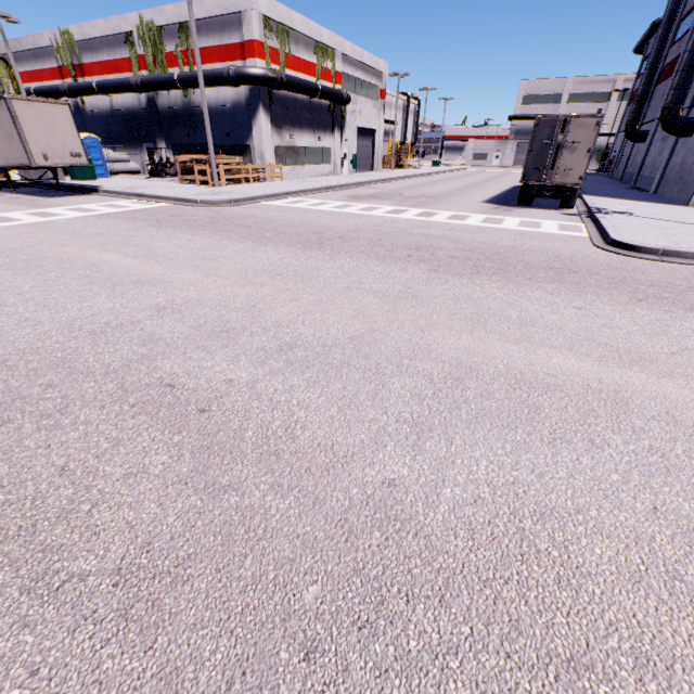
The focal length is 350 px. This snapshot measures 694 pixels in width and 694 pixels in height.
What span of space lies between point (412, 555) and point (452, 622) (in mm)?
424

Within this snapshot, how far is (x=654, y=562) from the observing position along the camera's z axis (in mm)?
2367

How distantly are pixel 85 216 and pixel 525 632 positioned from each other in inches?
679

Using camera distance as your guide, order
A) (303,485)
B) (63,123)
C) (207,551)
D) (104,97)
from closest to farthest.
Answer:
(207,551), (303,485), (63,123), (104,97)

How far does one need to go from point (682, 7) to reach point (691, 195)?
27.2 metres

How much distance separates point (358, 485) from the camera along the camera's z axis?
286 centimetres

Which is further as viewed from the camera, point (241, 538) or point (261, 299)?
point (261, 299)

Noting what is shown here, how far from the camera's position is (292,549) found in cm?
239

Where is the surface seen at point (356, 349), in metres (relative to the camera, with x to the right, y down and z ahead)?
(0.13, 0.04, 4.82)

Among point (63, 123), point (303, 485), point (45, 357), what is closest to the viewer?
point (303, 485)

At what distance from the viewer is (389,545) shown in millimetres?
2428

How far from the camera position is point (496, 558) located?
2.37 metres

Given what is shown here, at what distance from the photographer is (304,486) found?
9.33ft

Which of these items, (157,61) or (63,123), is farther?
(157,61)

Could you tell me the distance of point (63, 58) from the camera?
103 feet

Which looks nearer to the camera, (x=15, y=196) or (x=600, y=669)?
(x=600, y=669)

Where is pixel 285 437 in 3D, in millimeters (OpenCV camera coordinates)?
(-587, 867, 3322)

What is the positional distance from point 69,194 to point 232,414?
22754 millimetres

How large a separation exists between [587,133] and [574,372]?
54.8ft

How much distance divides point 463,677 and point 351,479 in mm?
1375

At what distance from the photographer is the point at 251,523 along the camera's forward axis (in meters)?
2.55

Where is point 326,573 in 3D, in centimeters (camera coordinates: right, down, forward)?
(-13, 147, 226)

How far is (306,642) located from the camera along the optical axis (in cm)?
194
